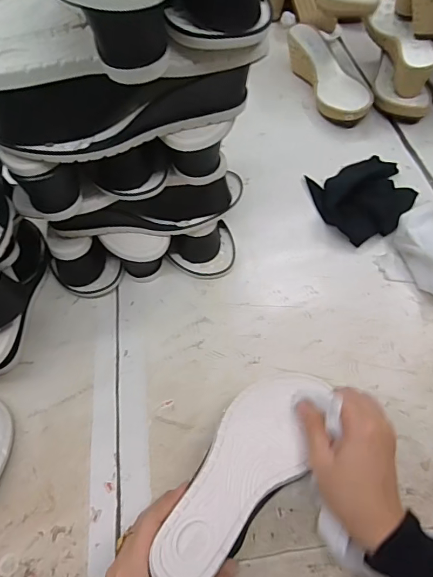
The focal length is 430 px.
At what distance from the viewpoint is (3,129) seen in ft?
1.168

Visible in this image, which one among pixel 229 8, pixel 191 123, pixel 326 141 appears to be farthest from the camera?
pixel 326 141

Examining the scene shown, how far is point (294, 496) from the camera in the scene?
0.379 meters

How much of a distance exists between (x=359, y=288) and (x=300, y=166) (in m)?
0.223

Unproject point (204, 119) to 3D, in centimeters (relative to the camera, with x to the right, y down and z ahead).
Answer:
(-1.1, -15.0, 38.7)

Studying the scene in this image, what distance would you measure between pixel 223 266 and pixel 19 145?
26.1 centimetres

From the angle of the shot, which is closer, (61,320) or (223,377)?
(223,377)

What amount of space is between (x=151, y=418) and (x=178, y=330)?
104 mm

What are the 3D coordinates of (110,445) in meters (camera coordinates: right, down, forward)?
(-0.103, 0.153, 0.420)

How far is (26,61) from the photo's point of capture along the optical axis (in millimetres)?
322

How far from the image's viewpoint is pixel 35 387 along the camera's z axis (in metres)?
0.464

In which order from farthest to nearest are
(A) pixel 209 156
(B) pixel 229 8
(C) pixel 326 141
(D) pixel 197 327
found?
(C) pixel 326 141 > (D) pixel 197 327 > (A) pixel 209 156 > (B) pixel 229 8

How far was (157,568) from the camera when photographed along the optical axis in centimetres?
29.0

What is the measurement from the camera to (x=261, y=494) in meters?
0.339

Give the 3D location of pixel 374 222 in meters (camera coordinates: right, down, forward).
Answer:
(0.195, -0.081, 0.532)

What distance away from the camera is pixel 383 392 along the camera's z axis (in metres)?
0.428

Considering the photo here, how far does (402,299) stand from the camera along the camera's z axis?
48.5cm

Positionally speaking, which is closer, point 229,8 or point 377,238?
point 229,8

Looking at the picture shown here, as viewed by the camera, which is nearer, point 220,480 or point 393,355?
point 220,480

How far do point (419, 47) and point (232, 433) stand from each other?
59.7cm

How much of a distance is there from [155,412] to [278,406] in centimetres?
12.8

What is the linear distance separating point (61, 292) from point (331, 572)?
0.409m

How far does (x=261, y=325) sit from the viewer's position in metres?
0.486
